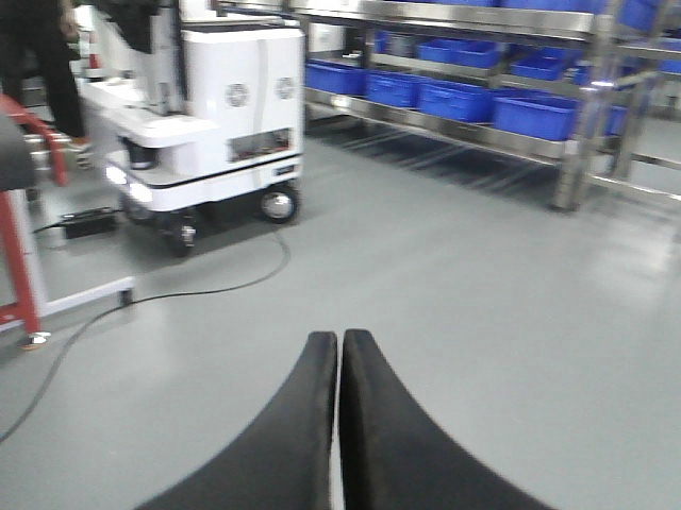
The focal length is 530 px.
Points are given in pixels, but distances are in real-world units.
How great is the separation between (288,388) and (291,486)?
0.080 ft

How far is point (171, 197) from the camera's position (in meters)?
1.974

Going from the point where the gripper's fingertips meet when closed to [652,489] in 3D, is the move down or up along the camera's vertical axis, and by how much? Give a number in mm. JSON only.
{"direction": "down", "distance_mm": 513}

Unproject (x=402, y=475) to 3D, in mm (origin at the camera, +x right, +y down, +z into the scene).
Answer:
(8, 30, 68)

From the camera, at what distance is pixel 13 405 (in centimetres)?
138.9

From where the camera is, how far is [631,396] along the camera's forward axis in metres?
1.391

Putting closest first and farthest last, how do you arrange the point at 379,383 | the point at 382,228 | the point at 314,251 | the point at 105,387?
the point at 379,383
the point at 105,387
the point at 314,251
the point at 382,228

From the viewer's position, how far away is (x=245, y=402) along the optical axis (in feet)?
4.616

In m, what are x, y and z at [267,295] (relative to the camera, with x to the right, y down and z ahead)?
(-0.263, 0.208, 1.881)

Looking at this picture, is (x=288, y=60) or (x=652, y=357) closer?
(x=652, y=357)

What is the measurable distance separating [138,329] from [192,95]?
0.898m

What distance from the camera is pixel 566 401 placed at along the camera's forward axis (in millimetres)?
1366

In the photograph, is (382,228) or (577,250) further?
(382,228)

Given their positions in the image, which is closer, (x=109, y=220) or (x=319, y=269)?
(x=319, y=269)

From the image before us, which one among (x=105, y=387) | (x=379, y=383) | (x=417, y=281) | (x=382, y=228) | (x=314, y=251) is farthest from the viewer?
(x=382, y=228)

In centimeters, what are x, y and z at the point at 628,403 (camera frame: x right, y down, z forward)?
(73.9, 42.7, 136.9)

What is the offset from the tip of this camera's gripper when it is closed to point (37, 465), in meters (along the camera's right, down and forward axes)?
(-0.699, 0.497, 1.099)

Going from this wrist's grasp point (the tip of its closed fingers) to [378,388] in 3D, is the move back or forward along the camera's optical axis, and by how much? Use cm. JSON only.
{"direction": "back", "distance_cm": 2.6}

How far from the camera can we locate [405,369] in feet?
5.039

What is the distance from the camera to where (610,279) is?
6.370 ft

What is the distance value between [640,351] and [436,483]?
1.761m

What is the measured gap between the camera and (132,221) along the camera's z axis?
238.2cm

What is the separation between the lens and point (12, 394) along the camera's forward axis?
1425 millimetres

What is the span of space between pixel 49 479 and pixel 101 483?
121 mm

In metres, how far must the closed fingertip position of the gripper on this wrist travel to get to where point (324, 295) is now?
1.776

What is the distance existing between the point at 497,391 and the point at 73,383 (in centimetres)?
115.7

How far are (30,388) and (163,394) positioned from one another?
36.8 centimetres
